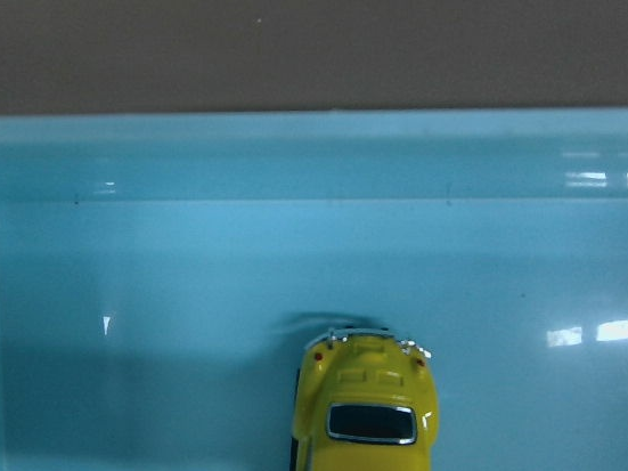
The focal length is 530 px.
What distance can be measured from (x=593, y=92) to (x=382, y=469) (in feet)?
0.47

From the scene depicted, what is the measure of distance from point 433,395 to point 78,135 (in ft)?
0.41

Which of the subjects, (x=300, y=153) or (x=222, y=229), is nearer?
(x=300, y=153)

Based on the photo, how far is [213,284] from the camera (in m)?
0.19

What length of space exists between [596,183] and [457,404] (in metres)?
0.09

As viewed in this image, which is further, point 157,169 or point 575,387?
point 575,387

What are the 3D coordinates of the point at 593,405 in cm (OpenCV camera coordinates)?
(9.7, 5.9, 18.4)

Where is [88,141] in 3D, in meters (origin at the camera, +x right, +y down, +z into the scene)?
(-0.046, -0.019, 0.106)

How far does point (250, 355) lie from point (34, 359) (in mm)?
79

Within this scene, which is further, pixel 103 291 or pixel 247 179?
pixel 103 291

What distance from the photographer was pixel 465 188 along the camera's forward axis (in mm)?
165

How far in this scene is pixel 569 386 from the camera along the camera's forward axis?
184 mm

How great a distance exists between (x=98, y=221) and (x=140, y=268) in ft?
0.07

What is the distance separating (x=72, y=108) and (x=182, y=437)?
12.6cm

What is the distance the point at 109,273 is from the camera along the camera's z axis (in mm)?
187

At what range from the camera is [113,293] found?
18.7 cm

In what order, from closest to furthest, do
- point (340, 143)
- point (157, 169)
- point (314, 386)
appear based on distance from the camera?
1. point (340, 143)
2. point (157, 169)
3. point (314, 386)

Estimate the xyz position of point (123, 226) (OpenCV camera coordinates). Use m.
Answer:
(-0.068, -0.003, 0.187)

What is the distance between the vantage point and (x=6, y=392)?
18.9 cm

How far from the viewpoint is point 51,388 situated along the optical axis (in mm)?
188

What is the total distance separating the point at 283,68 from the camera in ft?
0.61

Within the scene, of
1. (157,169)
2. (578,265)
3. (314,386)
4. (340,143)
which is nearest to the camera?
(340,143)

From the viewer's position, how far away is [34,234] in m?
0.19
